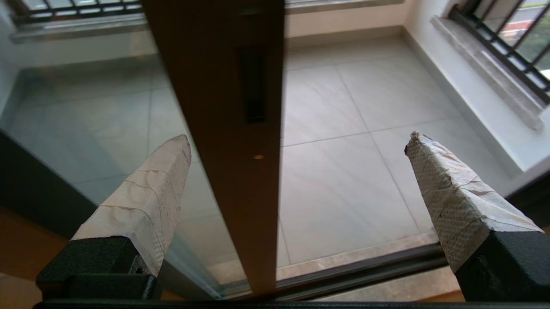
Taking depth into account, the spot at pixel (489, 171) and the spot at pixel (291, 199) are one hundred six centimetres apart.
The straight-line distance between the spot at pixel (471, 83) and the spot at pixel (364, 98) is fifty-eight centimetres.
The distance from the camera to the spot at pixel (321, 47) is one hundred ninety-six centimetres.
Of the spot at pixel (471, 83) and the spot at pixel (291, 199), the camera is farther from the spot at pixel (471, 83).
As far as I can tell, the spot at pixel (364, 98) is one hundred seventy-one centimetres from the camera.
